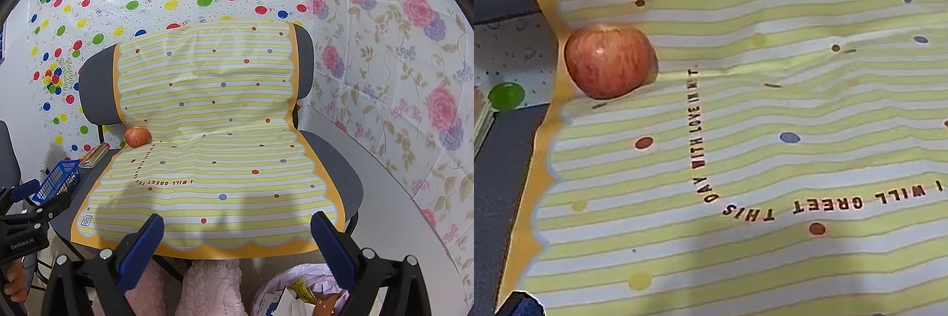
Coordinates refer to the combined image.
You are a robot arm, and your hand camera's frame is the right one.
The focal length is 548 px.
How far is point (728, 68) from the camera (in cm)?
53.2
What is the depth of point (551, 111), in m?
0.488
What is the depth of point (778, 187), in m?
0.356
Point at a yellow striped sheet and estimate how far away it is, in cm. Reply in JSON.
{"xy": [792, 167], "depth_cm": 37.0}
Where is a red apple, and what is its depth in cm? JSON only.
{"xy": [610, 61], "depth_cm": 46.5}
